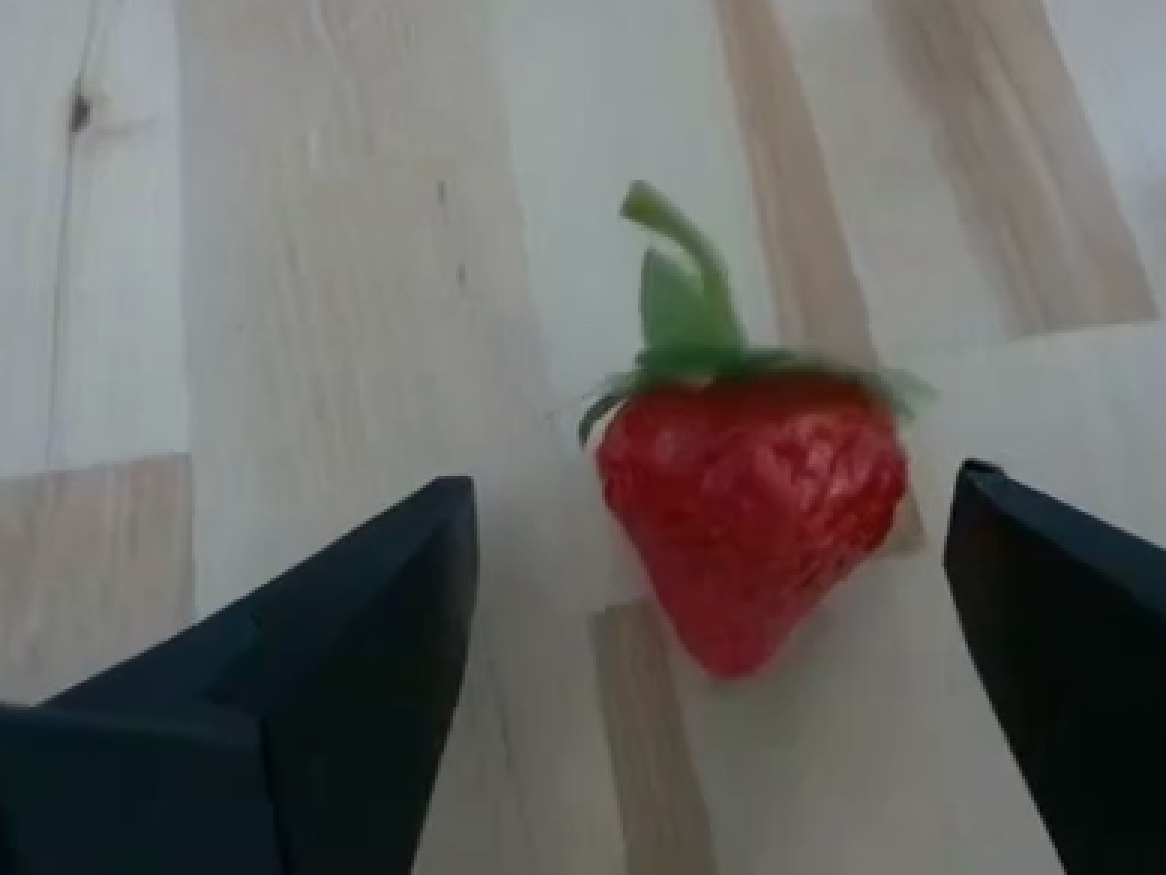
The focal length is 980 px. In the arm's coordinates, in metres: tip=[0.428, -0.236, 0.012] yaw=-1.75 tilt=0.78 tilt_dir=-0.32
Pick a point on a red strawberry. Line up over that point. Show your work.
Red strawberry: pixel (753, 501)
Going straight down, the gripper lands at: (704, 515)
Offset right in the picture ≈ 0.002 m
Offset up in the picture ≈ -0.002 m
Picture right, in the arm's axes = (cos(yaw), sin(yaw)) = (cos(-1.75), sin(-1.75)) = (-0.178, -0.984)
Picture up, in the arm's axes = (-sin(yaw), cos(yaw)) = (0.984, -0.178)
Move = offset right × picture right + offset up × picture up = 0.002 × (-0.178, -0.984) + (-0.002) × (0.984, -0.178) = (-0.002, -0.002) m
Goal = tip + move = (0.428, -0.236) + (-0.002, -0.002) = (0.426, -0.238) m
Distance to move = √((-0.002)² + (-0.002)²) = 0.003 m
Lined up before the move (within 0.02 m)? 0.003 < 0.02, so yes
